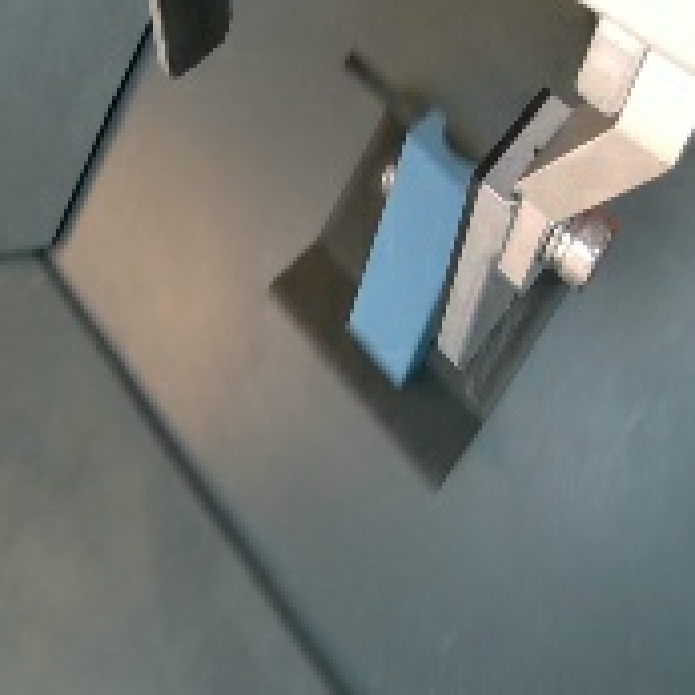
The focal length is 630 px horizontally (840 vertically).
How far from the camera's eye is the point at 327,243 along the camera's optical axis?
361mm

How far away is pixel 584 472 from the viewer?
1.066 feet

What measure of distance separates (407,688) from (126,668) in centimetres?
16.0

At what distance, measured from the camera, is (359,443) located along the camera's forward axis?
14.49 inches

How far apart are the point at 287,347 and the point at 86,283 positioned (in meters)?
0.167

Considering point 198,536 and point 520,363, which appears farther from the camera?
point 198,536

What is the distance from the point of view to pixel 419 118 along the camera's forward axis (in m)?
0.287

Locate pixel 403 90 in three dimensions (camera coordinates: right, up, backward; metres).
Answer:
(0.031, 0.108, -0.347)

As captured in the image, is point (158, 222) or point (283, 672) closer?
point (283, 672)

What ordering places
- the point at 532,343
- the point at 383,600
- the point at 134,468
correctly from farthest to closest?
the point at 134,468 → the point at 383,600 → the point at 532,343

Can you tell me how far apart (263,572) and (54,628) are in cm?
12.5

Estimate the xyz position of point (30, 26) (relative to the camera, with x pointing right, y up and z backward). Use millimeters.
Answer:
(-209, 159, -383)

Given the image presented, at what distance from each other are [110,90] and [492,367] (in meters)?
0.287

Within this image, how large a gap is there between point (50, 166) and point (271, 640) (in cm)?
28.3

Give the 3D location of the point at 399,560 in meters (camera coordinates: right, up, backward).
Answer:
(0.028, -0.089, -0.363)

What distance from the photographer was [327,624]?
38.2 centimetres

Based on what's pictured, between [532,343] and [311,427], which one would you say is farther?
[311,427]

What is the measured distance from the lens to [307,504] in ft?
1.256

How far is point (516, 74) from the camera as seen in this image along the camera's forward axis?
32.5 centimetres

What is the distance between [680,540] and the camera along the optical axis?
31.2 cm

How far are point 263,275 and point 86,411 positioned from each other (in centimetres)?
14.2

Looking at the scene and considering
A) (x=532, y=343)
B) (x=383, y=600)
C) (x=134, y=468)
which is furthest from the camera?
(x=134, y=468)

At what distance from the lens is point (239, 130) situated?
386mm
